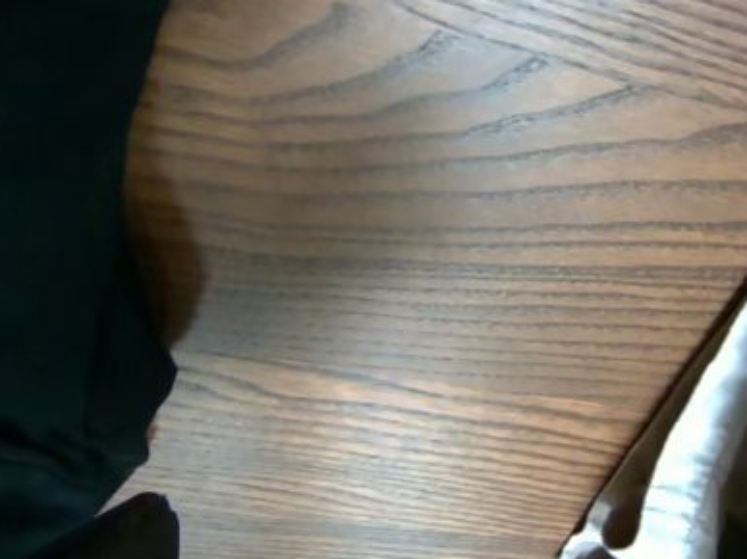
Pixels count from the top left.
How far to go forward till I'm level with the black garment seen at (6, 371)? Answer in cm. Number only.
7.9

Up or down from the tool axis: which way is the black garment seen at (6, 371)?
down

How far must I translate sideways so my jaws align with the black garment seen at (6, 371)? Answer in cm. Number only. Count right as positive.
-12.5

